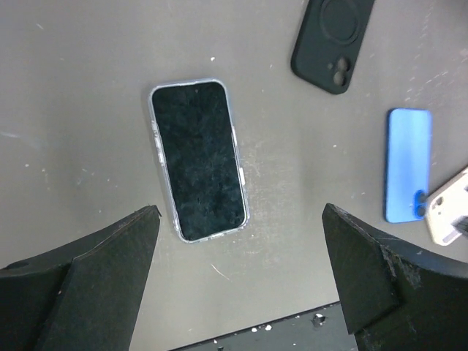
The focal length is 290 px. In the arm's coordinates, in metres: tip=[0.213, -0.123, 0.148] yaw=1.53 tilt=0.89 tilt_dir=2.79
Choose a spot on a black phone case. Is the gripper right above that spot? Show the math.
Black phone case: pixel (333, 25)
Spot straight below the gripper: (192, 192)
Gap right in the picture ≈ 0.156 m
Gap up in the picture ≈ 0.178 m
Picture right, in the arm's axes = (cos(yaw), sin(yaw)) = (cos(1.53), sin(1.53)) = (0.041, 0.999)
Picture up, in the arm's axes = (-sin(yaw), cos(yaw)) = (-0.999, 0.041)
Move = gap right × picture right + gap up × picture up = 0.156 × (0.041, 0.999) + 0.178 × (-0.999, 0.041) = (-0.171, 0.163) m
Target = tip + move = (0.213, -0.123) + (-0.171, 0.163) = (0.042, 0.040) m
Distance to move = √((-0.171)² + 0.163²) = 0.236 m
Lined up (within 0.02 m)? 0.236 ≥ 0.02, so no
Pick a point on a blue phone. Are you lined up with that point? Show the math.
Blue phone: pixel (410, 126)
Spot straight below the gripper: (192, 192)
Gap right in the picture ≈ 0.282 m
Gap up in the picture ≈ 0.076 m
Picture right, in the arm's axes = (cos(yaw), sin(yaw)) = (cos(1.53), sin(1.53)) = (0.041, 0.999)
Picture up, in the arm's axes = (-sin(yaw), cos(yaw)) = (-0.999, 0.041)
Move = gap right × picture right + gap up × picture up = 0.282 × (0.041, 0.999) + 0.076 × (-0.999, 0.041) = (-0.064, 0.285) m
Target = tip + move = (0.213, -0.123) + (-0.064, 0.285) = (0.149, 0.162) m
Distance to move = √((-0.064)² + 0.285²) = 0.292 m
Lined up (within 0.02 m)? 0.292 ≥ 0.02, so no
